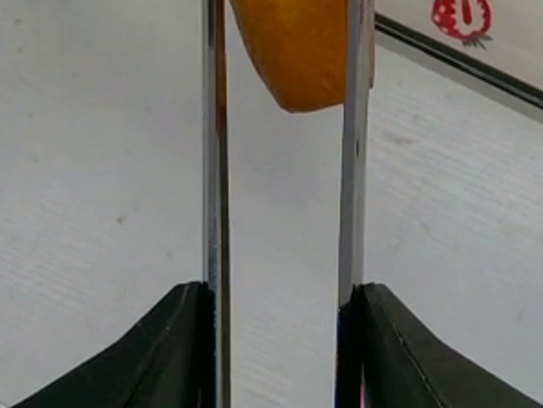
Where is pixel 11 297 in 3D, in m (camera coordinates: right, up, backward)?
(-0.138, -0.049, -0.387)

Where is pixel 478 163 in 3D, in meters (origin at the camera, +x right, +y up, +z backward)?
(0.106, 0.021, -0.367)

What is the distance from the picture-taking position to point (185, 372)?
0.372ft

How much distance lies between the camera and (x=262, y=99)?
14.90 inches

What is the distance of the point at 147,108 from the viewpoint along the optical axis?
38.3 cm

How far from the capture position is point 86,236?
384 mm

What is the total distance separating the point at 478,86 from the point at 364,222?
9.1 centimetres

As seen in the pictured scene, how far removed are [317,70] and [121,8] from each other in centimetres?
23.3

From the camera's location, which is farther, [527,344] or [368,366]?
[527,344]

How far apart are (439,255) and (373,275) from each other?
0.04 meters

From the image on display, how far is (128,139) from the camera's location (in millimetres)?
384

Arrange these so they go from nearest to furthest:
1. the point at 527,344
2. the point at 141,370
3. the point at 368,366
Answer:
1. the point at 141,370
2. the point at 368,366
3. the point at 527,344

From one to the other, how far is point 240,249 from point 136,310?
0.06 metres

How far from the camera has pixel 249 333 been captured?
37.5 cm

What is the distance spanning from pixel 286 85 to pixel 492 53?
0.21 meters

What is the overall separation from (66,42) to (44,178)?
0.07 metres

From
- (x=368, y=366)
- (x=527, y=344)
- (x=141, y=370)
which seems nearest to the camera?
(x=141, y=370)

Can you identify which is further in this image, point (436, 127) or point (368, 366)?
point (436, 127)

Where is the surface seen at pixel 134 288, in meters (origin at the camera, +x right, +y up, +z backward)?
(-0.072, -0.044, -0.381)

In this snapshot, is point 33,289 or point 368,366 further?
point 33,289

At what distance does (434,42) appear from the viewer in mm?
359

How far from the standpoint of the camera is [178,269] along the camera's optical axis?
0.38 metres

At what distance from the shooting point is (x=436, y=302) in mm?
367
